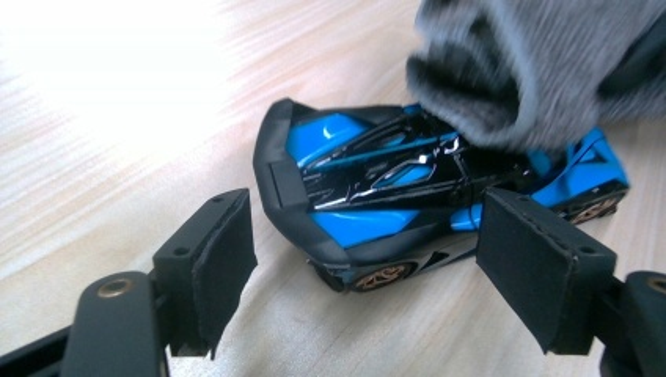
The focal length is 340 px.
Between the point at x=446, y=347 and the point at x=16, y=55, the one more in the foreground is the point at x=446, y=347.
From the point at x=267, y=225 to the point at x=446, y=347 it is 7.8 cm.
A string stretched from the point at x=526, y=208 to the point at x=44, y=270 would measure 15.3 cm.
Looking through the camera, the point at x=44, y=270 is about 11.8 cm away.
Of the point at x=526, y=208 and the point at x=267, y=225, nearest the camera position is the point at x=526, y=208.
Looking through the camera, the point at x=98, y=245 is about 12.5 cm away.
